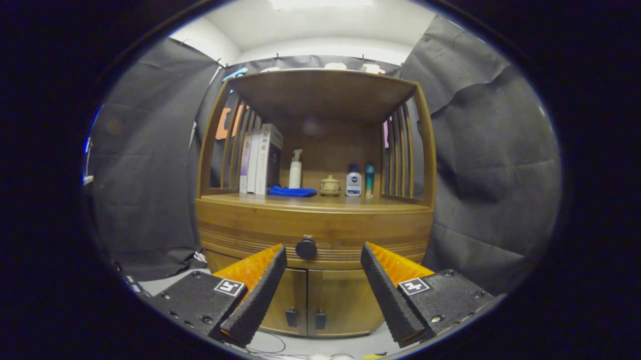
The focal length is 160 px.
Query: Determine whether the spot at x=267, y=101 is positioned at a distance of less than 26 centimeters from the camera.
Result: no
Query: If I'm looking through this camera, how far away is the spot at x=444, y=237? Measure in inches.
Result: The depth is 26.5 inches.
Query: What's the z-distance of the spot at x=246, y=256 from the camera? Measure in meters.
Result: I'd say 0.288 meters.
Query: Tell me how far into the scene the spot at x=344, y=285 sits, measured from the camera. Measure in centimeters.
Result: The camera is 27.7 centimeters from the spot at x=344, y=285.
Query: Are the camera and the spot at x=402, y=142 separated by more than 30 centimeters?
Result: yes
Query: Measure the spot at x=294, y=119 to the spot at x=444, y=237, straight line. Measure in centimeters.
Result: Best guess: 106.4 centimeters.
